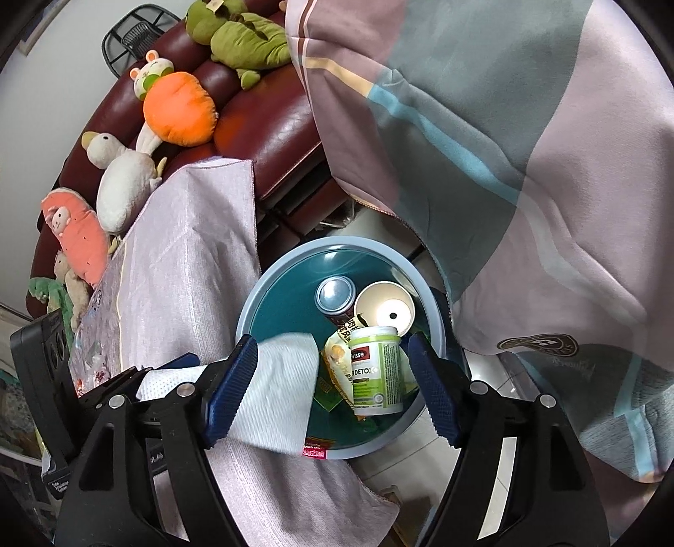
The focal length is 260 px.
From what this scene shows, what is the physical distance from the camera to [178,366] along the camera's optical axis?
18.6 cm

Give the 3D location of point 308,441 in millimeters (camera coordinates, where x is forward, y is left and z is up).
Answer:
(218, 25, -170)

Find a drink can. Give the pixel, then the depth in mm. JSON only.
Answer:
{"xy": [337, 297], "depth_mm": 314}

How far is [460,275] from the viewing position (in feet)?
0.790

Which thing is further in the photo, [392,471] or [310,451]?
[392,471]

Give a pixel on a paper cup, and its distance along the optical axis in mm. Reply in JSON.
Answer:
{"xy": [386, 306], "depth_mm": 298}

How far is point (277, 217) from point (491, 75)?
23.09 inches

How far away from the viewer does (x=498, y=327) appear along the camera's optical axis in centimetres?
16.8

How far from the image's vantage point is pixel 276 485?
173mm

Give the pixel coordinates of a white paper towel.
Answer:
[274, 396]

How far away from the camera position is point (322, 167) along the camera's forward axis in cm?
57.4

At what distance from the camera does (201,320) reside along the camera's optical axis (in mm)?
254

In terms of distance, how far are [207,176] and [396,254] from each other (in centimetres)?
43.0

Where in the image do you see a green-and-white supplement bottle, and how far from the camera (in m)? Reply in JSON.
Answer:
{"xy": [377, 369], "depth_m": 0.226}

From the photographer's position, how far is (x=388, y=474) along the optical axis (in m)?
0.495

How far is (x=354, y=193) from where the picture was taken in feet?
1.222

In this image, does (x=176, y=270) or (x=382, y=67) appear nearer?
(x=382, y=67)

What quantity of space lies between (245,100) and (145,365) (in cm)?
73.3

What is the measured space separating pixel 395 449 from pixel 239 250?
1.892 feet

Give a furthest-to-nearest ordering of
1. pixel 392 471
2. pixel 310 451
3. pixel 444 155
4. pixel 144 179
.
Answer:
1. pixel 144 179
2. pixel 392 471
3. pixel 310 451
4. pixel 444 155

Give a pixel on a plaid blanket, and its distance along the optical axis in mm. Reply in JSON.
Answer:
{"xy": [504, 148], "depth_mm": 90}

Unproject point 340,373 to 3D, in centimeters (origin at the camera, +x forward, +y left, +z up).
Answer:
(27.4, -0.7, -11.5)

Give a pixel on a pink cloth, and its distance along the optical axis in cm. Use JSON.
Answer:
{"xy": [184, 268], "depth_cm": 29.3}
